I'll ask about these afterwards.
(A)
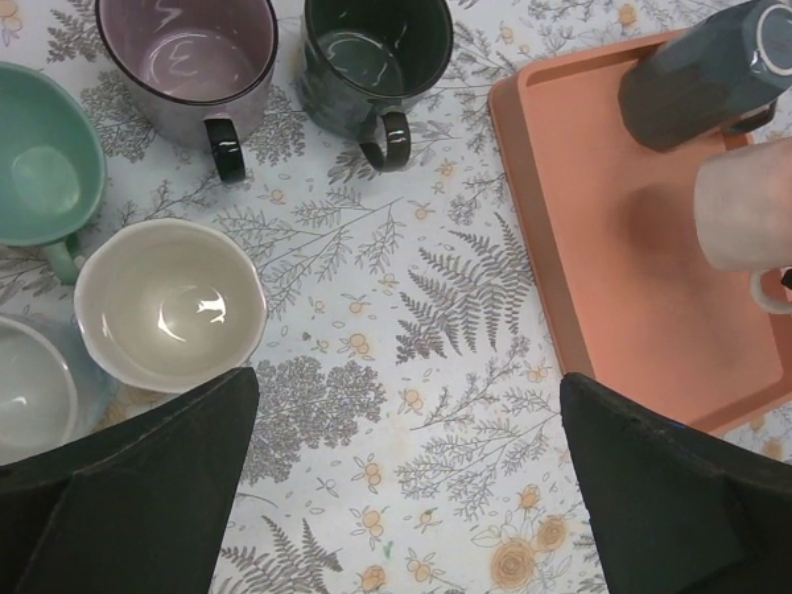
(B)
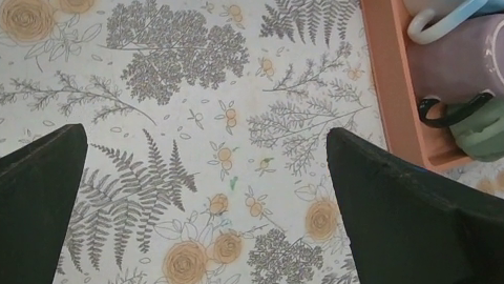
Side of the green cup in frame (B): right.
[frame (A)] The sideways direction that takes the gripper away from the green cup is right.
